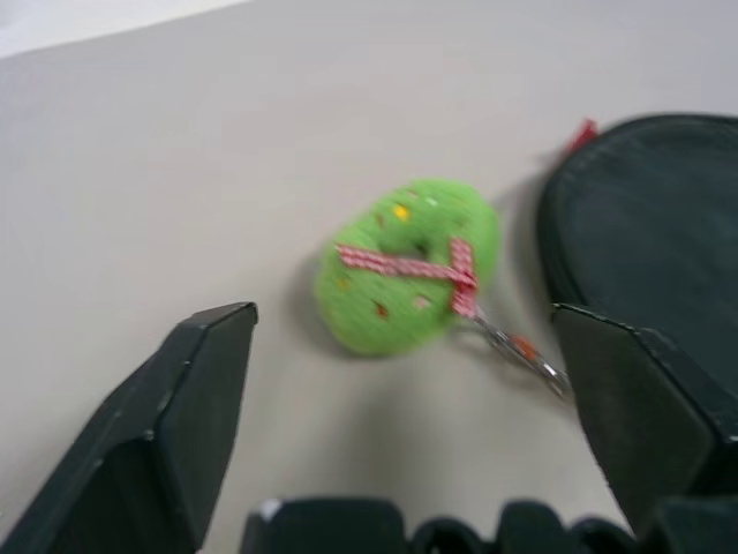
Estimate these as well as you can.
Prompt: What's the camera's distance to the point at (619, 248)? A rough figure will do.
Response: 170 mm

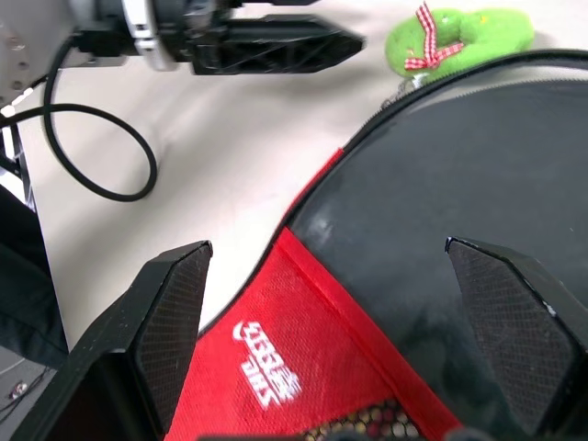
Prompt: What's the camera's distance to the white logo @ (267, 359)? A rough figure will do.
Response: 147 mm

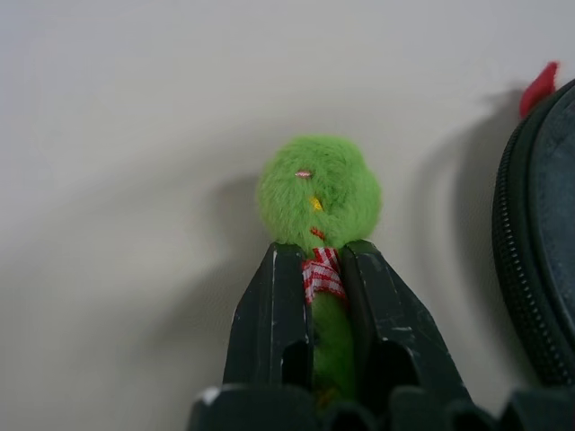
Prompt: What's the camera's distance to the zipper tag @ (540, 90)? A rough figure will do.
Response: 134 mm

